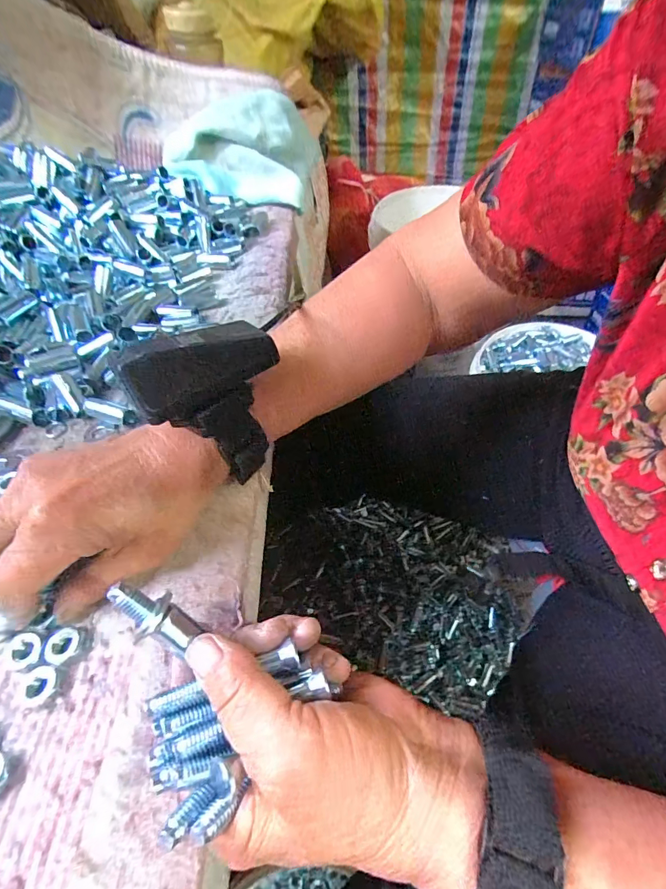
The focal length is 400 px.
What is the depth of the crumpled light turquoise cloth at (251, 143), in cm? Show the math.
Opposite edges: (162, 150), (321, 151)
Physical size ≈ 20.0 cm
Size in the image = sqrt((321 - 162)^2 + (151 - 150)^2) = 159 px
Distance from the camera = focal length * physical size / size in the image = 400 * 20.0 / 159 = 50.3 cm
